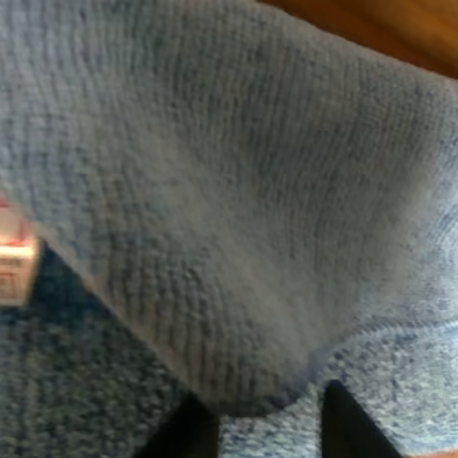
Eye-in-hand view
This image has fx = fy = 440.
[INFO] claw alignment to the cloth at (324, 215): 0.015 m to the right; 0.032 m up
